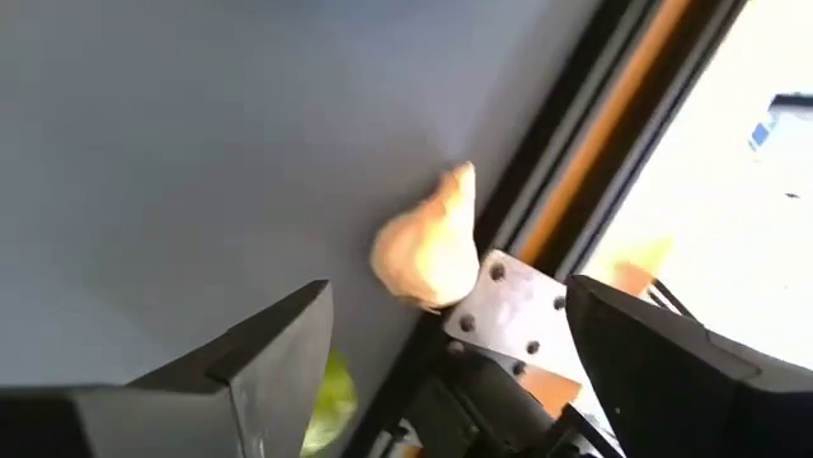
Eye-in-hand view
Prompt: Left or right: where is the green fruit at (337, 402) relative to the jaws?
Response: It's left for the green fruit at (337, 402).

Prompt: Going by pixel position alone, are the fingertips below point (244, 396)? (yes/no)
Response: No.

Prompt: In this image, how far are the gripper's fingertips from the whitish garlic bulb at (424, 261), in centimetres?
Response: The fingertips are 7.6 cm from the whitish garlic bulb at (424, 261).

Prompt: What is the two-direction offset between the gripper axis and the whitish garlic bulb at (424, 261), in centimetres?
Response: In gripper coordinates, pointing the fingers straight at the whitish garlic bulb at (424, 261) calls for a shift of 0.1 cm left and 2.2 cm down.

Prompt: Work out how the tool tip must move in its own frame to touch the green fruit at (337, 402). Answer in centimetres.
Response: Using the gripper's own axes, the move from the fingertips to the green fruit at (337, 402) is 4.0 cm left, 7.8 cm down and 4.8 cm forward.

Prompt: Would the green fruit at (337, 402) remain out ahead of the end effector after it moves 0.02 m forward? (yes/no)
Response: yes

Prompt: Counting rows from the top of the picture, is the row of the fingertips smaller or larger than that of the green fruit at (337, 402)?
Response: The row number is smaller for the fingertips.

